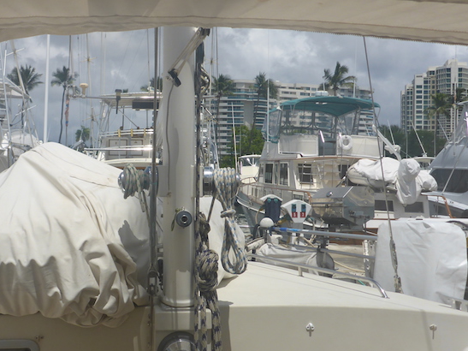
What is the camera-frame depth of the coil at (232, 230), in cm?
202.0
